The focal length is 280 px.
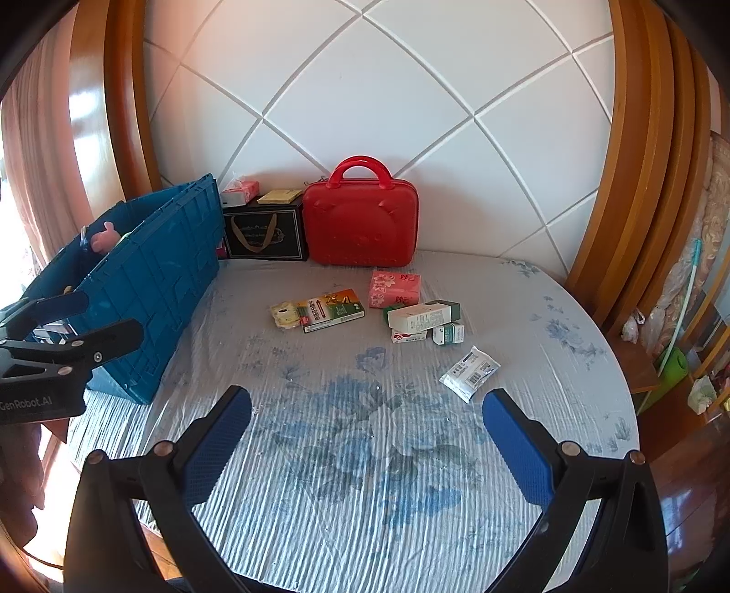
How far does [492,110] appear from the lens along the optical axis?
1.831 ft

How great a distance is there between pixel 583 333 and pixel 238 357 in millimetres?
857

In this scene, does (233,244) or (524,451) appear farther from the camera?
(233,244)

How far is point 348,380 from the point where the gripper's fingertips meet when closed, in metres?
0.400

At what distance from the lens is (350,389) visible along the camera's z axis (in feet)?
1.644

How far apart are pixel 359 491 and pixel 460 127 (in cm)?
85.3

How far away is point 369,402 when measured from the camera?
0.480 metres

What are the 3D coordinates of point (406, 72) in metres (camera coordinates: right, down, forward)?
(0.107, -0.614, 0.528)

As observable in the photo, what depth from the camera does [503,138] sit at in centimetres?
60.8

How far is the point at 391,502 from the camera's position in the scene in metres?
0.344

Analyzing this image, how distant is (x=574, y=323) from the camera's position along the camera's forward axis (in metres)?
0.609

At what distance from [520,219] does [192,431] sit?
939mm

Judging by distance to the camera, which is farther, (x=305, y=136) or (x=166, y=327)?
(x=305, y=136)

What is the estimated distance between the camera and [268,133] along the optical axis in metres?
0.675

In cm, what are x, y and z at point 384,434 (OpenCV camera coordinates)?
(3.2, 20.9, 43.2)

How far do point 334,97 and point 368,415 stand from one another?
30.39 inches

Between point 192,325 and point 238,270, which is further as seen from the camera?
point 238,270

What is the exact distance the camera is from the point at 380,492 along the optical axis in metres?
0.357

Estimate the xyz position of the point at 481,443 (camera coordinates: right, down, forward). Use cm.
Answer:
(19.7, 22.9, 40.6)

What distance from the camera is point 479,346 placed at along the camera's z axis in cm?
56.8

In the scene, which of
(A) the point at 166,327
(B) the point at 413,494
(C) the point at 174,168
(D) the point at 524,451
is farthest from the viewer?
(C) the point at 174,168

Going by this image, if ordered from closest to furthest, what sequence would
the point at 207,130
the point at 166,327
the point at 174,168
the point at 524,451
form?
1. the point at 524,451
2. the point at 166,327
3. the point at 207,130
4. the point at 174,168

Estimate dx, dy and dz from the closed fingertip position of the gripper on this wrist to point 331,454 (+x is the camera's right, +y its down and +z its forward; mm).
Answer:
(-56, 197, 277)

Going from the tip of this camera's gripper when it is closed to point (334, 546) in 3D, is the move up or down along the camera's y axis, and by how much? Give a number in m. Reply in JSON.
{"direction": "down", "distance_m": 0.302}

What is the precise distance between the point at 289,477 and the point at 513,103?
3.251ft

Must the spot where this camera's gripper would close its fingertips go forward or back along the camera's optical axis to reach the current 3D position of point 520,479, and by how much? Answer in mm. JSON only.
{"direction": "back", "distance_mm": 59}

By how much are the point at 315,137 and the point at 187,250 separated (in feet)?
1.518
